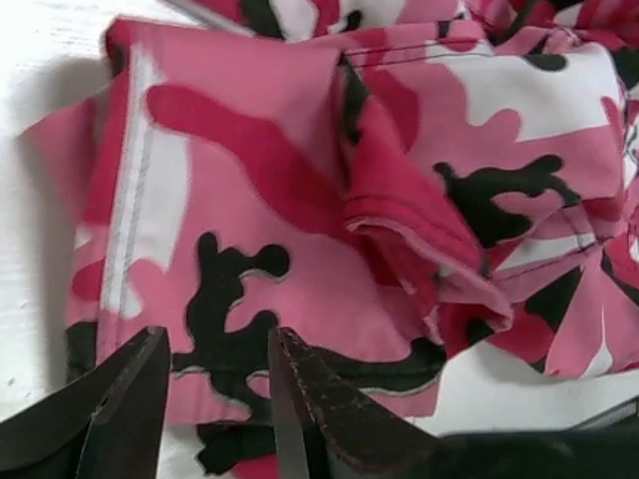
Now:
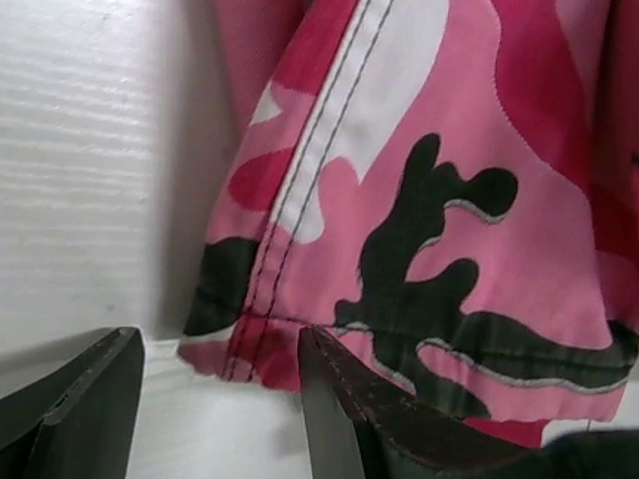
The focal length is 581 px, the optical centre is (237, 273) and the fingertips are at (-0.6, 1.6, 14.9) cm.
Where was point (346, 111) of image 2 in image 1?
[134, 230]
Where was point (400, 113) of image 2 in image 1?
[176, 224]
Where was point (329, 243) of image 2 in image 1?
[152, 316]
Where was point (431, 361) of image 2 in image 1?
[260, 388]
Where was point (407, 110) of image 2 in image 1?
[181, 221]
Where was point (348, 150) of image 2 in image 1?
[145, 253]
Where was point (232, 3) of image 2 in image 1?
[59, 177]
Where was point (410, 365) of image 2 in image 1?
[243, 393]
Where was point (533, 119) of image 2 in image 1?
[291, 207]
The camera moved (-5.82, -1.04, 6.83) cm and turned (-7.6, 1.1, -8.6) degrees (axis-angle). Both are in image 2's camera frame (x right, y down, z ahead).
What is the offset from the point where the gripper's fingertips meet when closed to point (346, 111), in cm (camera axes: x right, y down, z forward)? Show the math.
Same point in image 1: (134, 230)
Lens distortion: small
Without the rotation = (134, 230) rotated by (7.6, -1.1, 8.6) degrees = (134, 135)
Parallax in x = 134 - 346 = -212 px
Pixels from centre = 134 - 237 = -103 px
Depth = (focal length * move right - pixels from centre * move ahead) / parallax = (581 * (-5.82) - (-103) * 6.83) / (-212) = (-3381.42 - (-703.49)) / (-212) = -2677.93 / (-212) = 12.6 cm
Right of the camera = (x - centre x) * depth / focal length = (346 - 237) * 12.6 / 581 = 2.4 cm
Down from the camera = (y - centre y) * depth / focal length = (111 - 273) * 12.6 / 581 = -3.5 cm
Offset = (right, down, depth) - fingertips = (2.4, -3.5, 12.6) - (-0.6, 1.6, 14.9) = (3.0, -5.1, -2.3) cm
Would closing now pinch that exact spot? no
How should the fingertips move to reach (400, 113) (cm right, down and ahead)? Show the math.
Same point in image 1: (176, 224)
Lens distortion: small
Without the rotation = (176, 224) rotated by (7.6, -1.1, 8.6) degrees = (177, 135)
Parallax in x = 177 - 400 = -223 px
Pixels from centre = 177 - 237 = -60 px
Depth = (focal length * move right - pixels from centre * move ahead) / parallax = (581 * (-5.82) - (-60) * 6.83) / (-223) = (-3381.42 - (-409.8)) / (-223) = -2971.62 / (-223) = 13.3 cm
Right of the camera = (x - centre x) * depth / focal length = (400 - 237) * 13.3 / 581 = 3.7 cm
Down from the camera = (y - centre y) * depth / focal length = (113 - 273) * 13.3 / 581 = -3.7 cm
Offset = (right, down, depth) - fingertips = (3.7, -3.7, 13.3) - (-0.6, 1.6, 14.9) = (4.3, -5.3, -1.6) cm
Would closing now pinch that exact spot? no
